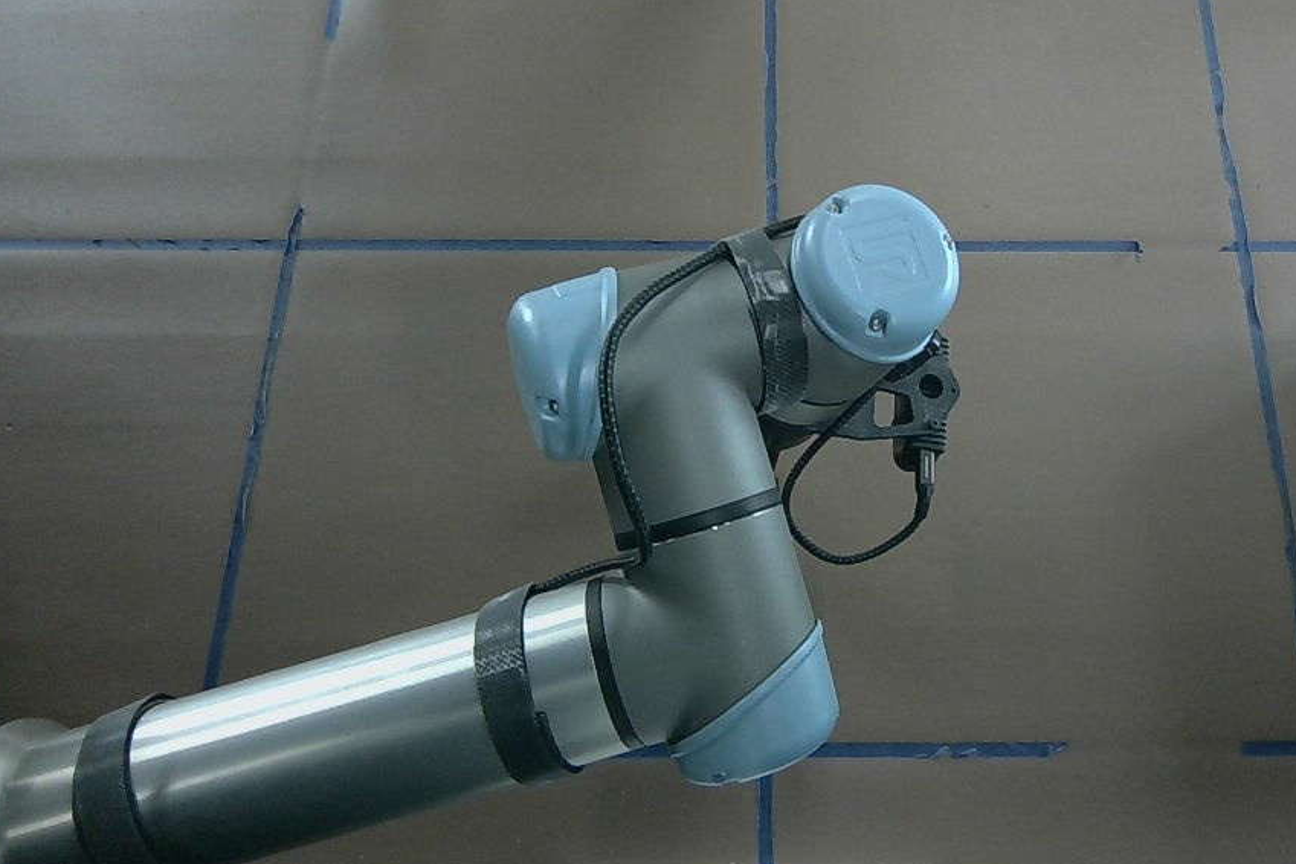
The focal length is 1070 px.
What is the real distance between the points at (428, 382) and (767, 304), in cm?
48.8
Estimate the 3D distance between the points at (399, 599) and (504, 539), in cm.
8.6
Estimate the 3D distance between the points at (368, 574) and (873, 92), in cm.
58.1
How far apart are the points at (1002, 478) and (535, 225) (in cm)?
43.8
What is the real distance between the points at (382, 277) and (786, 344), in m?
0.55
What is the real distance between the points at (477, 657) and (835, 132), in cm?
62.1
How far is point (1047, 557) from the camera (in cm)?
80.5
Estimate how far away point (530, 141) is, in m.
0.93
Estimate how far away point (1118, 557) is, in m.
0.81
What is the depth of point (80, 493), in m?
0.82
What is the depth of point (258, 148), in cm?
93.1
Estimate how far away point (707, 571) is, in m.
0.44
